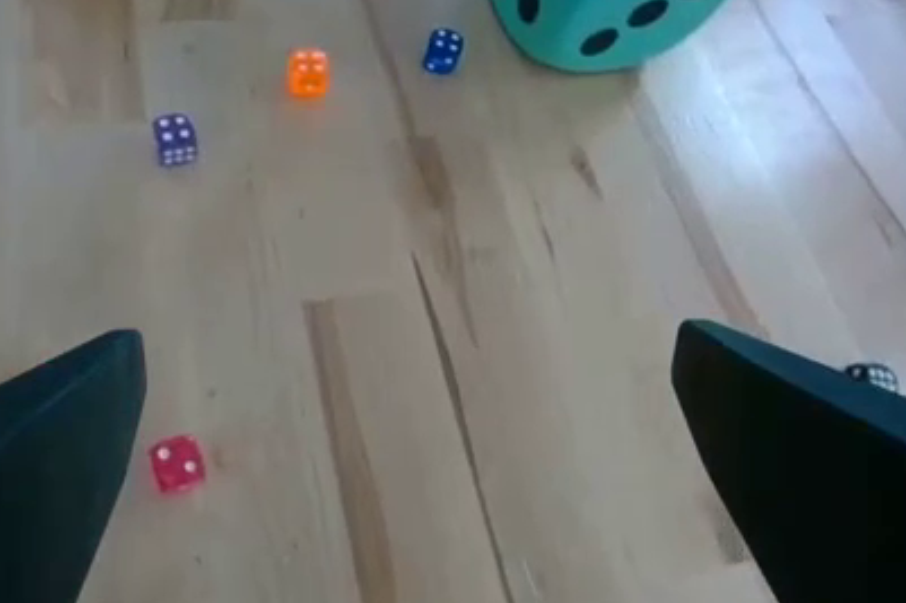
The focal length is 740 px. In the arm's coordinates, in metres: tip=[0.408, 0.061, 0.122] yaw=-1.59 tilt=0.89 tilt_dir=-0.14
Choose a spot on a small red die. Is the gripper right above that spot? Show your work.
Small red die: at (177, 464)
Where the gripper would land: (331, 517)
Error right in the image ≈ -0.046 m
Error up in the image ≈ 0.011 m
Image right, in the arm's axes = (cos(yaw), sin(yaw)) = (cos(-1.59), sin(-1.59)) = (-0.019, -1.000)
Image up, in the arm's axes = (-sin(yaw), cos(yaw)) = (1.000, -0.019)
Move = error right · image right + error up · image up = -0.046 · (-0.019, -1.000) + 0.011 · (1.000, -0.019) = (0.012, 0.046) m
Target = tip + move = (0.408, 0.061) + (0.012, 0.046) = (0.420, 0.107) m
Distance to move = √(0.012² + 0.046²) = 0.048 m
Lined up (within 0.02 m)? 0.048 ≥ 0.02, so no
